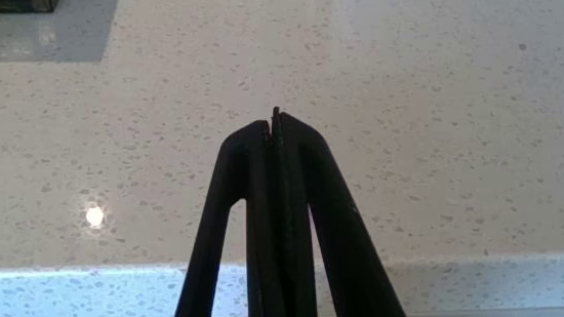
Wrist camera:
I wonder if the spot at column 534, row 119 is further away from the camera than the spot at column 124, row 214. yes
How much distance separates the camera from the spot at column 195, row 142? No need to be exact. 31 centimetres
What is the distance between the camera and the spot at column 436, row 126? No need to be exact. 33 centimetres
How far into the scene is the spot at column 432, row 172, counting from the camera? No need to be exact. 30 centimetres
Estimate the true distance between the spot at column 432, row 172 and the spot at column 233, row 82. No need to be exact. 11 centimetres
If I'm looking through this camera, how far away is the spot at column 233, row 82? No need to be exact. 35 centimetres
